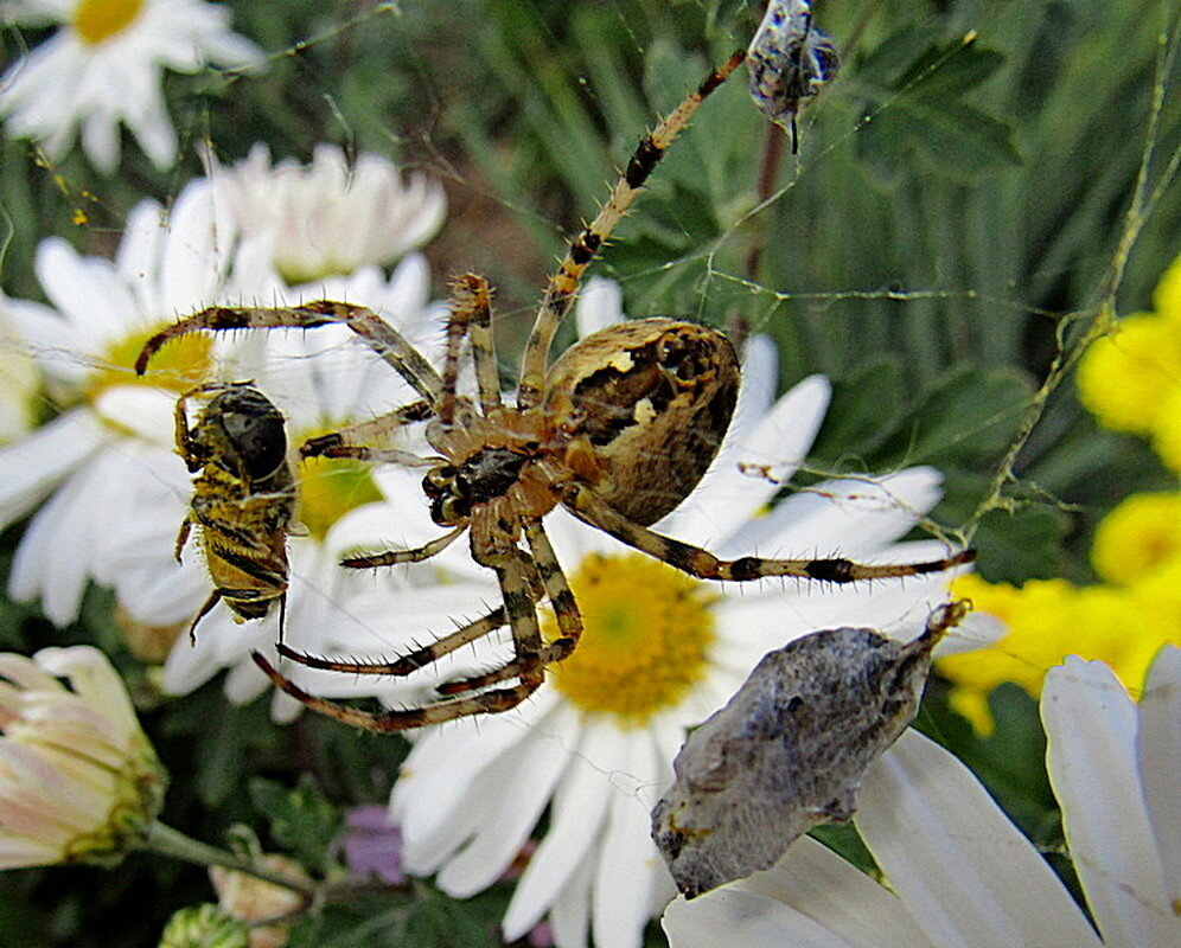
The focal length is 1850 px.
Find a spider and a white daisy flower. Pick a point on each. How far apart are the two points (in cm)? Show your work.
Spider: at (540, 455), depth ≈ 10.2 cm
White daisy flower: at (326, 497), depth ≈ 12.8 cm
Gap in the image plane ≈ 1.6 cm
Depth gap = 12.8 - 10.2 = 2.6 cm
Straight-line distance = sqrt(gap in the image plane^2 + depth gap^2) = sqrt(1.6^2 + 2.6^2) = 3.1 cm
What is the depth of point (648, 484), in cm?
10.1
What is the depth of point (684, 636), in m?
0.121
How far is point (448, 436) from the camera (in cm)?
10.0
